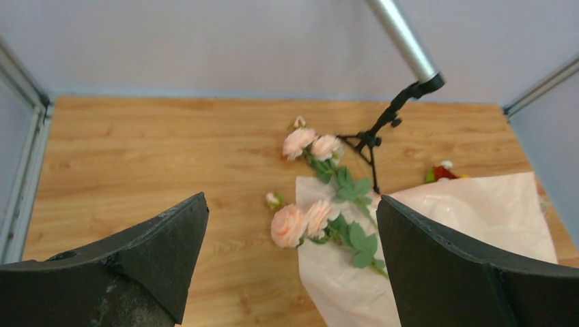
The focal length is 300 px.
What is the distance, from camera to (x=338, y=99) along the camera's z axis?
2.374 feet

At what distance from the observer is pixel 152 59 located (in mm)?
535

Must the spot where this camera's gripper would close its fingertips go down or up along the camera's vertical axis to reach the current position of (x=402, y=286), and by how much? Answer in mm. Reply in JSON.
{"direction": "down", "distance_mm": 30}

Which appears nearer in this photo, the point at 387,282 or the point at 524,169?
the point at 387,282

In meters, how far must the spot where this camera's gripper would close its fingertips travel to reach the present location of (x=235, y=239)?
0.401

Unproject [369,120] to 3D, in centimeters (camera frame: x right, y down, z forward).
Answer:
(18.0, -11.2, 71.8)

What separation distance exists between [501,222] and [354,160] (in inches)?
13.27

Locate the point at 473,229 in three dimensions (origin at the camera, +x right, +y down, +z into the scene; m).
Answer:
(0.381, 0.134, 0.623)

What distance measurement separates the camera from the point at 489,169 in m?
0.738

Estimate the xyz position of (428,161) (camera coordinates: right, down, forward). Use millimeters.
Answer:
(319, -12, 702)

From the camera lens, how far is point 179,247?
11.1 centimetres

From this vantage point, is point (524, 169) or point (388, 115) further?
point (524, 169)

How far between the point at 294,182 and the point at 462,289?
52.3 cm

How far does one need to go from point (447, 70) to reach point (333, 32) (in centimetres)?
32.5

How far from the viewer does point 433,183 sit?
609mm

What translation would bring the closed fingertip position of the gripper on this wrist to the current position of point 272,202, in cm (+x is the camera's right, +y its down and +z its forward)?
(-4.0, 5.0, 40.2)

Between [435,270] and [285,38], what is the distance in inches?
20.82

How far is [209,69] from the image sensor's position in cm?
57.9

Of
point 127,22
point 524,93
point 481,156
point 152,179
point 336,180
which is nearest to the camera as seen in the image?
point 127,22

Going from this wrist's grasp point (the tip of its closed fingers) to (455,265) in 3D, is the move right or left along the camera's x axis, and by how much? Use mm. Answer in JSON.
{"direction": "right", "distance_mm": 44}

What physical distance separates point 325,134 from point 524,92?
0.625 metres

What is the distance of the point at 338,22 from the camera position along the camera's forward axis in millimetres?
526

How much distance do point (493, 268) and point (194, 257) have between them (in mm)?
109

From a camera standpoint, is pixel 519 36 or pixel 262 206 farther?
pixel 519 36

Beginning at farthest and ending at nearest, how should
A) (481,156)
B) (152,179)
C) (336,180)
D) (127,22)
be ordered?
(481,156)
(336,180)
(152,179)
(127,22)

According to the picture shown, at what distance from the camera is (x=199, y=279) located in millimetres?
479

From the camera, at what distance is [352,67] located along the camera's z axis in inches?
25.05
